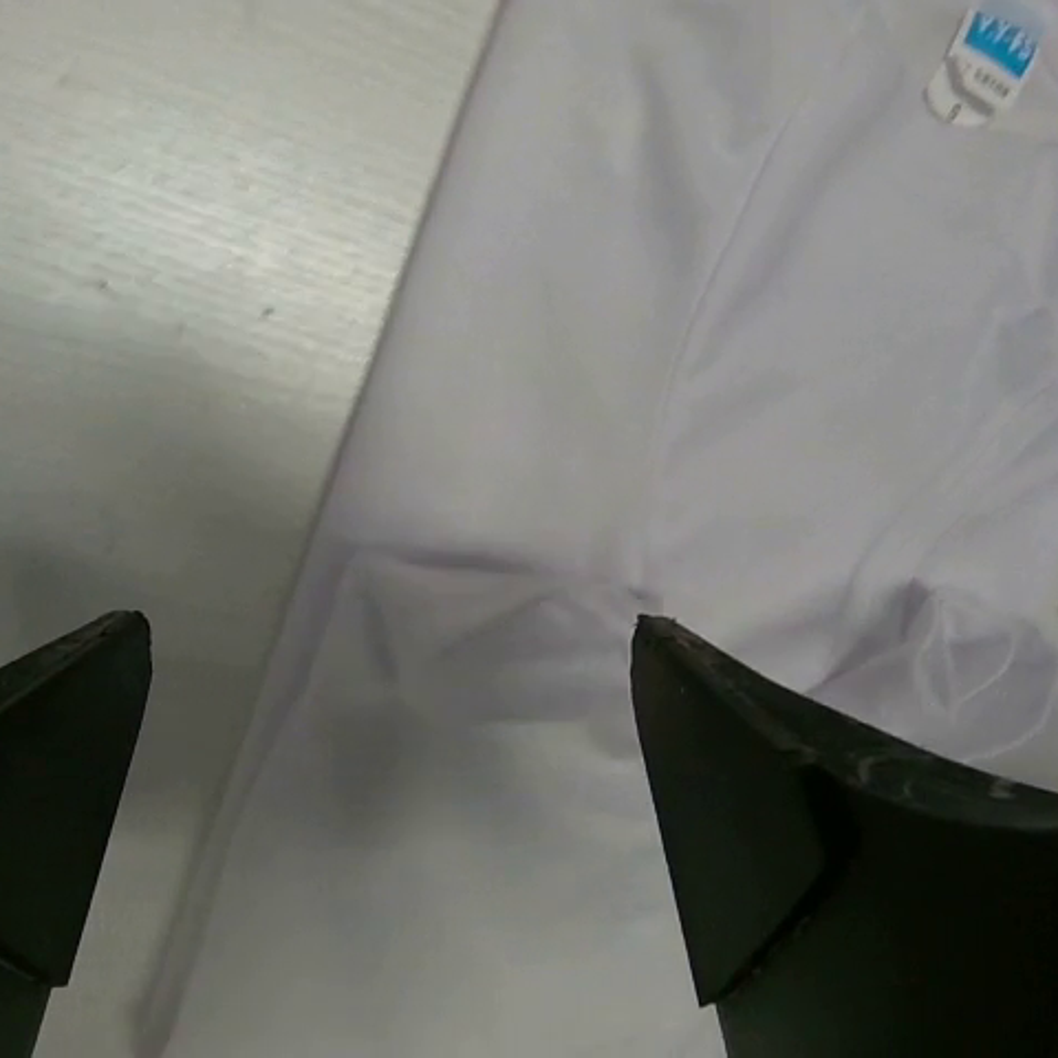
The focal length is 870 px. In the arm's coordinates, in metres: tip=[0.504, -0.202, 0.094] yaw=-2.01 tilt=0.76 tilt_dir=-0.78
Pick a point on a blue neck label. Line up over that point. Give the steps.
Blue neck label: at (990, 40)
Going straight down, the gripper lands at: (308, 553)
Gap right in the picture ≈ 0.190 m
Gap up in the picture ≈ 0.137 m
Picture right, in the arm's axes = (cos(yaw), sin(yaw)) = (cos(-2.01), sin(-2.01)) = (-0.425, -0.905)
Picture up, in the arm's axes = (-sin(yaw), cos(yaw)) = (0.905, -0.425)
Move = gap right * picture right + gap up * picture up = 0.190 * (-0.425, -0.905) + 0.137 * (0.905, -0.425) = (0.043, -0.230) m
Goal = tip + move = (0.504, -0.202) + (0.043, -0.230) = (0.547, -0.432) m
Distance to move = sqrt(0.043^2 + (-0.230)^2) = 0.234 m
Lined up before the move (within 0.02 m)? 0.234 >= 0.02, so no
